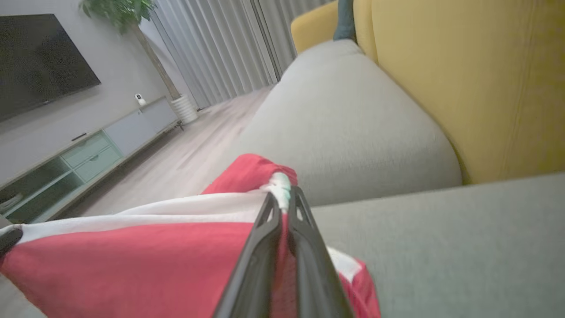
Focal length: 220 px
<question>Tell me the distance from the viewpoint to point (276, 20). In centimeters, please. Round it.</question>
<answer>302 centimeters.</answer>
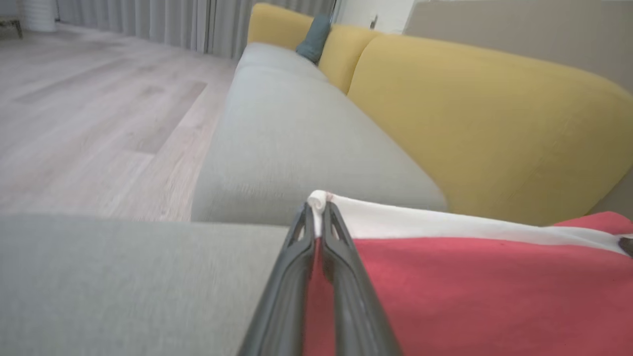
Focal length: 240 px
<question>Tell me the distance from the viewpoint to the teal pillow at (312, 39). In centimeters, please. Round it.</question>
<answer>200 centimeters.</answer>
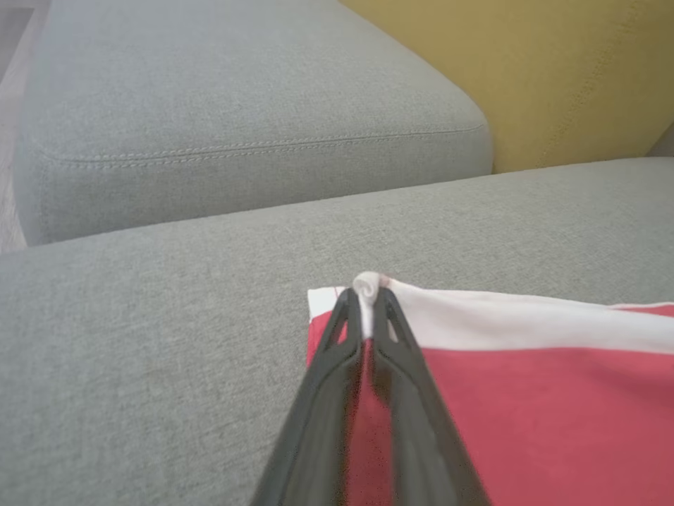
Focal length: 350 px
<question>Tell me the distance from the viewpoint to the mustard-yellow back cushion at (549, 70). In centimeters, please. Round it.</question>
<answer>43 centimeters.</answer>
